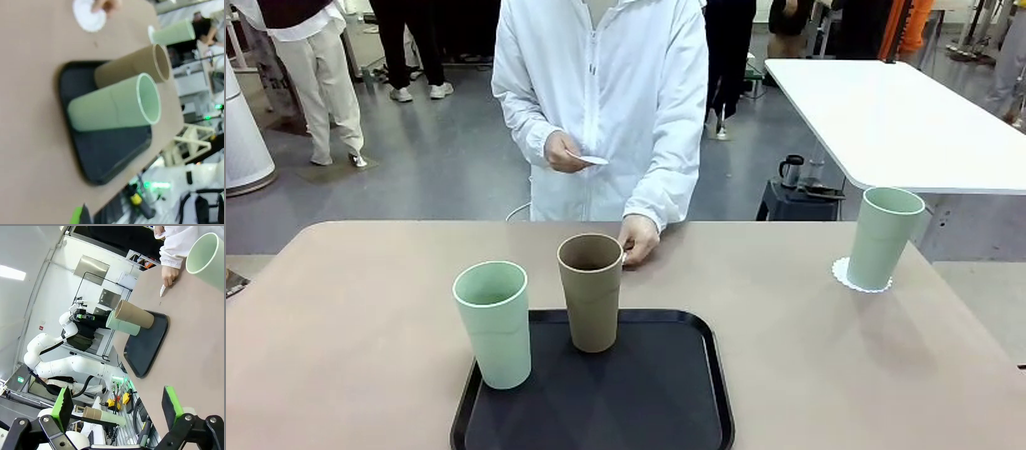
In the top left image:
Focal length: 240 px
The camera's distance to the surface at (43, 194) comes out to 36.9 cm.
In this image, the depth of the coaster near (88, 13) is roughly 57.6 cm.
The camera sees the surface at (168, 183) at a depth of 94.3 cm.
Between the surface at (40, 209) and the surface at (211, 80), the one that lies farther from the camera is the surface at (211, 80).
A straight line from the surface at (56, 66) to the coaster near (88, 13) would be 20.9 cm long.
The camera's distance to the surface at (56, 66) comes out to 45.2 cm.
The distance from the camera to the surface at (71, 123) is 45.5 cm.
